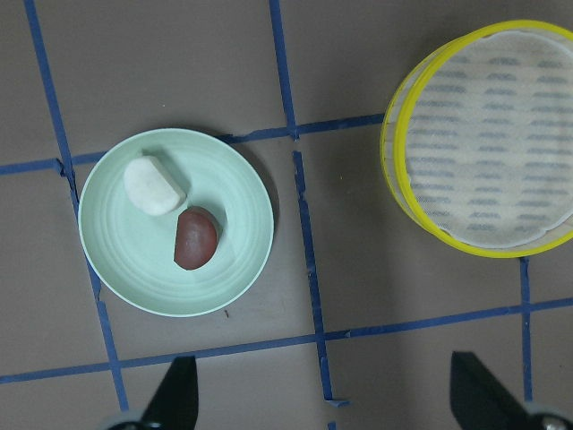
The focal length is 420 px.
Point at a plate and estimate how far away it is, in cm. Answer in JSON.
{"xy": [128, 244], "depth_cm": 45.2}
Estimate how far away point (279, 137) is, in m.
0.441
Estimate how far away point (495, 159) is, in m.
0.421
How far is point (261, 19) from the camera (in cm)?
41.9
